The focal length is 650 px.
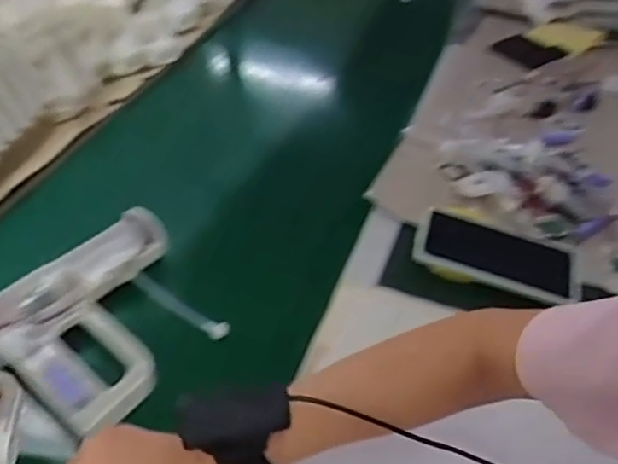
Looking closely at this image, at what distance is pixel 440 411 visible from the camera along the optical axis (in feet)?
1.487

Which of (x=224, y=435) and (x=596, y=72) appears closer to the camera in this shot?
(x=224, y=435)

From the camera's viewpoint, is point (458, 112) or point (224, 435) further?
point (458, 112)

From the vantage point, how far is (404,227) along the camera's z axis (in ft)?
2.380

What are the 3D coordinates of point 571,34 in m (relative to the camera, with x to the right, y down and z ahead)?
(0.429, -0.323, 1.066)

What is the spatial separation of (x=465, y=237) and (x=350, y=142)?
1.087 m

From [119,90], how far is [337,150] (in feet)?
2.941

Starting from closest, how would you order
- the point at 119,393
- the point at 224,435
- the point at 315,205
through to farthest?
the point at 224,435
the point at 119,393
the point at 315,205

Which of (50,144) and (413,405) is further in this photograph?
(50,144)

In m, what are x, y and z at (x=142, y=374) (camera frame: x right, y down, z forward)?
(-0.146, 0.126, 0.569)

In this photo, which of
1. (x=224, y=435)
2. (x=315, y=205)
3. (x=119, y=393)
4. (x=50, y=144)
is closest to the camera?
(x=224, y=435)

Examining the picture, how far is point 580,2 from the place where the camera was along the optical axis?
3.456ft

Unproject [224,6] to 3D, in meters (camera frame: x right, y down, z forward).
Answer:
(-0.149, -0.400, 1.152)

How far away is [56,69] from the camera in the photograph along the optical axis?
0.925m

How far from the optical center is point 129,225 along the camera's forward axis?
27.17 inches

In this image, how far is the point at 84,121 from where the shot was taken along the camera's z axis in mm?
914

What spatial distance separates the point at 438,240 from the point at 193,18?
0.692m

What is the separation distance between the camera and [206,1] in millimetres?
1111

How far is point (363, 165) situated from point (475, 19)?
770 millimetres

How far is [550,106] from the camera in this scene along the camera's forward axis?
36.34 inches

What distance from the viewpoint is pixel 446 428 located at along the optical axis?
46.5 centimetres

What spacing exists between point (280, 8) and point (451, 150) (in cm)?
63.1

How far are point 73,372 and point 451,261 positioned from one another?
1.232 feet
